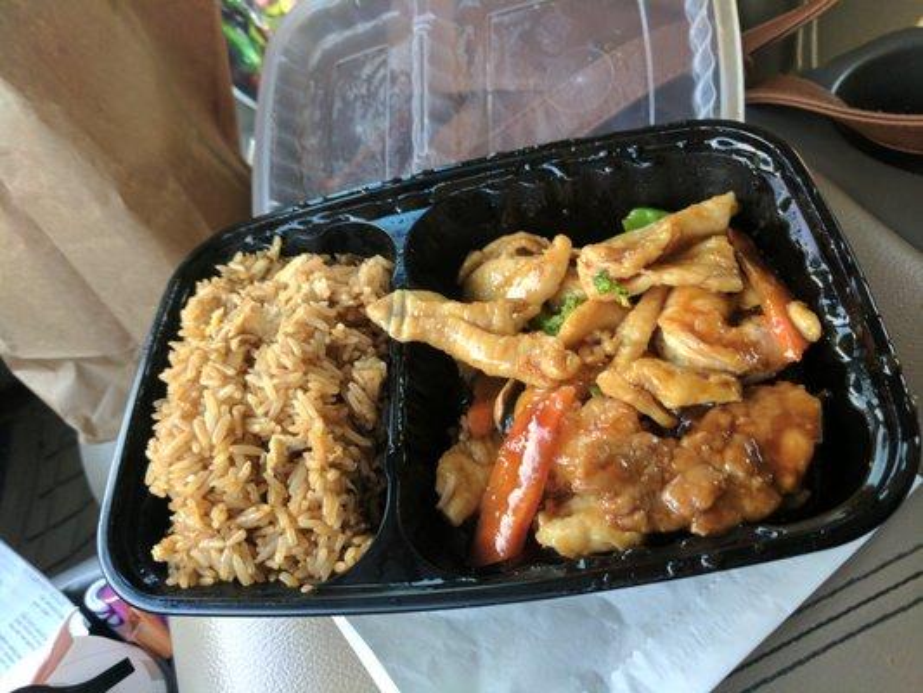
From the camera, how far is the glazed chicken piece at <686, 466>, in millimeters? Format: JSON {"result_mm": 325}
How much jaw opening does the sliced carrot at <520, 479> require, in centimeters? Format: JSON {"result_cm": 1.5}
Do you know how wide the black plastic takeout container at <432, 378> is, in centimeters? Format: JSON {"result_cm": 12.4}
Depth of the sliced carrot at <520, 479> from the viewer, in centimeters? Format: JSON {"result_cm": 34.1}
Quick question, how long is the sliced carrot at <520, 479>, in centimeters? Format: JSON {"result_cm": 5.2}
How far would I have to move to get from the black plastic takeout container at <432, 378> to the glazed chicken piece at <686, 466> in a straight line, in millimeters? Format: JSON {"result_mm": 85}
